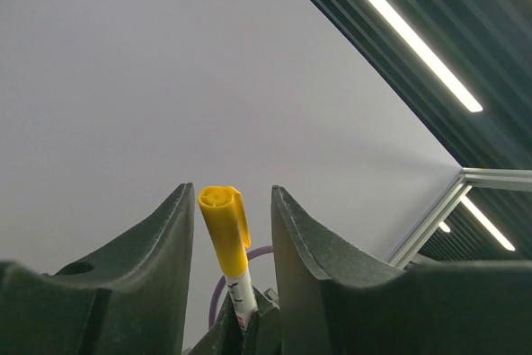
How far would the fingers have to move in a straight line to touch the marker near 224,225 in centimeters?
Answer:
1.9 cm
